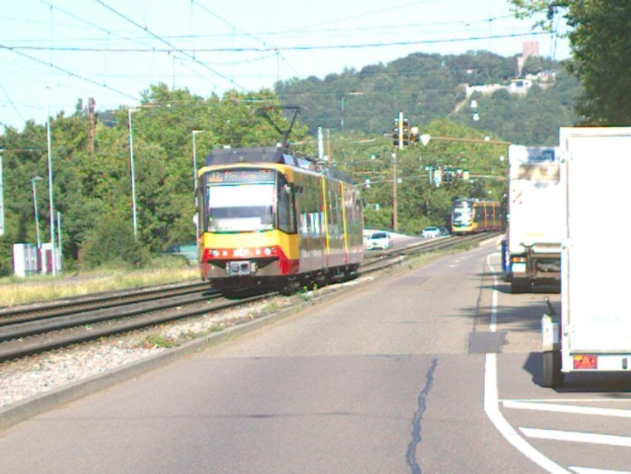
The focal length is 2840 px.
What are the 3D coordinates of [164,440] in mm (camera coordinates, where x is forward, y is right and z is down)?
(21363, -1128, 1516)

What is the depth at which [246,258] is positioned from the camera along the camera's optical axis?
72636 mm

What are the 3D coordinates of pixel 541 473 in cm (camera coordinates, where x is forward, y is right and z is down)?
(1822, 145, 151)

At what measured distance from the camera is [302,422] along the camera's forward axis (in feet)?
76.5

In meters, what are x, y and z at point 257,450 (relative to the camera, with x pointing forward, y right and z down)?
(20.50, -0.42, 1.52)

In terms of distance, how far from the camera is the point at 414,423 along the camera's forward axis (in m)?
23.0

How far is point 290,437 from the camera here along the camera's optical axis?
21.5 m

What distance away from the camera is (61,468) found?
18.9 m

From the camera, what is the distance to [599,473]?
18172 millimetres

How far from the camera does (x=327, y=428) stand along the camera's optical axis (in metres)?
22.5

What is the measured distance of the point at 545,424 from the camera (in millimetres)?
22667

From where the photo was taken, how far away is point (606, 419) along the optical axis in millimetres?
23200
